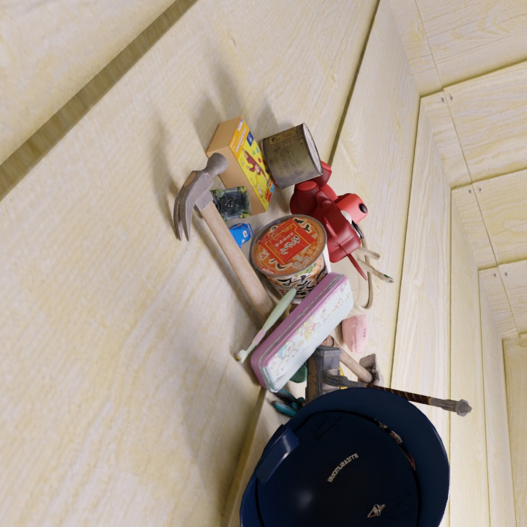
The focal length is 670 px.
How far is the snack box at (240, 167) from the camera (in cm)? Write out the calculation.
Opposite edges: (218, 124), (266, 210)
Real size parallel to the image plane ≈ 15.4 cm
Apparent size = sqrt((266 - 218)^2 + (210 - 124)^2) = 98 px
Depth = focal length * real size / apparent size = 670 * 15.4 / 98 = 105.3 cm
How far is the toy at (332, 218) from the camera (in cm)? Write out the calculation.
Opposite edges: (294, 187), (366, 277)
Real size parallel to the image plane ≈ 20.0 cm
Apparent size = sqrt((366 - 294)^2 + (277 - 187)^2) = 115 px
Depth = focal length * real size / apparent size = 670 * 20.0 / 115 = 116.5 cm
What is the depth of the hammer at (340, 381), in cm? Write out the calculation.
Opposite edges: (307, 385), (468, 402)
Real size parallel to the image plane ≈ 22.8 cm
Apparent size = sqrt((468 - 307)^2 + (402 - 385)^2) = 162 px
Depth = focal length * real size / apparent size = 670 * 22.8 / 162 = 94.3 cm
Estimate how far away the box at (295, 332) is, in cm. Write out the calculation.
Opposite edges: (348, 279), (257, 380)
Real size parallel to the image plane ≈ 20.6 cm
Apparent size = sqrt((348 - 257)^2 + (380 - 279)^2) = 136 px
Depth = focal length * real size / apparent size = 670 * 20.6 / 136 = 101.5 cm
